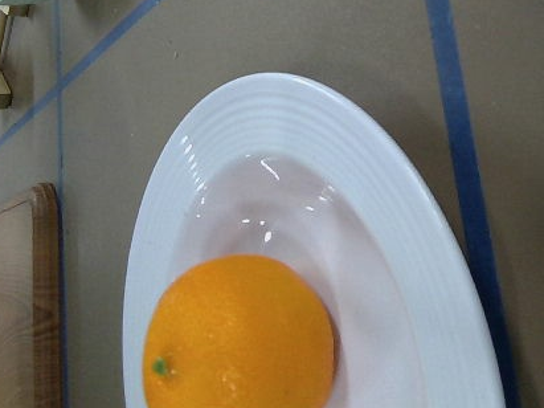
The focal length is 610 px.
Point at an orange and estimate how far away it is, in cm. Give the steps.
Location: (238, 349)
Opposite edges: (144, 347), (336, 347)
Size in the image = 336 - 144 = 192 px
Physical size ~ 6.9 cm
Distance from the camera = focal length * physical size / size in the image = 610 * 6.9 / 192 = 21.9 cm
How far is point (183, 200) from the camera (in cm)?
27.6
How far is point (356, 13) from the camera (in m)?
0.244
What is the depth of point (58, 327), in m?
0.472
